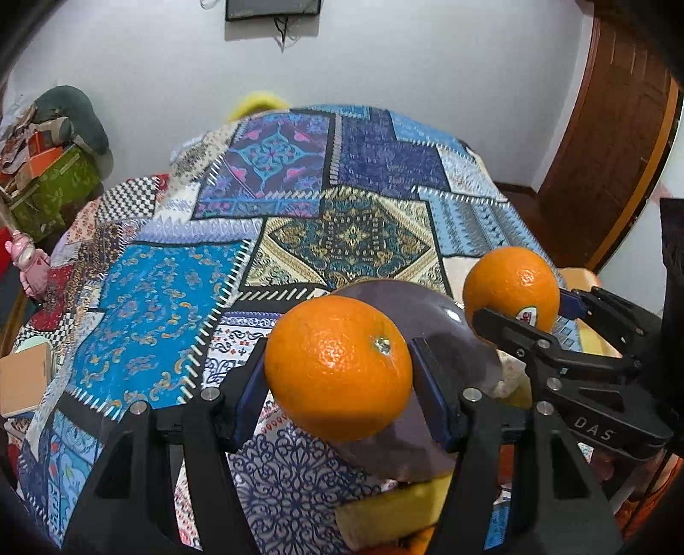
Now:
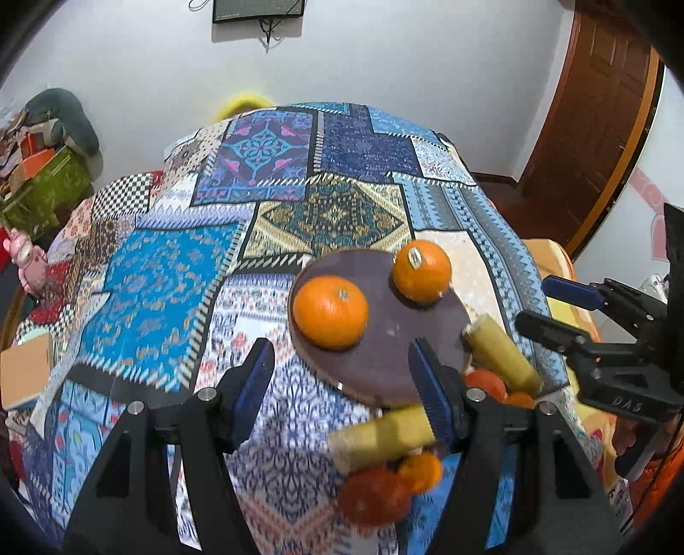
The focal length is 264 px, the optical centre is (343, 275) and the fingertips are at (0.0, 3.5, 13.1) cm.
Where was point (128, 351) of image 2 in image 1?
[116, 392]
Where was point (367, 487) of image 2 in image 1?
out of view
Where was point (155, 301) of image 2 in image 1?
[146, 334]
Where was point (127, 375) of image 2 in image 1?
[115, 417]
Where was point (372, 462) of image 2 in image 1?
[383, 542]
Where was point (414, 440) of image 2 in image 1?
[430, 515]
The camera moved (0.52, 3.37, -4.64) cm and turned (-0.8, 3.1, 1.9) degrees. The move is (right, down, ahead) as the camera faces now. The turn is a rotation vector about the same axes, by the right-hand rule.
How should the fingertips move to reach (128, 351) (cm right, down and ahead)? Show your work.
Same point in image 1: (116, 392)
Lens distortion: too large to triangulate
Estimated depth ≈ 19.1 cm
Right of the camera ≈ -21.6 cm
Down from the camera ≈ 7.6 cm
Offset = (right, down, depth) − fingertips = (-21.6, 7.6, 19.1) − (0.0, 3.5, 13.1) = (-21.6, 4.1, 6.0) cm
Between the fingers? no
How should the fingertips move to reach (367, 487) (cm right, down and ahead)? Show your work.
Same point in image 1: out of view, so can't triangulate
Estimated depth ≈ 12.5 cm
Right of the camera ≈ 1.5 cm
Down from the camera ≈ 13.3 cm
Offset = (right, down, depth) − fingertips = (1.5, 13.3, 12.5) − (0.0, 3.5, 13.1) = (1.5, 9.8, -0.6) cm
Between the fingers? no
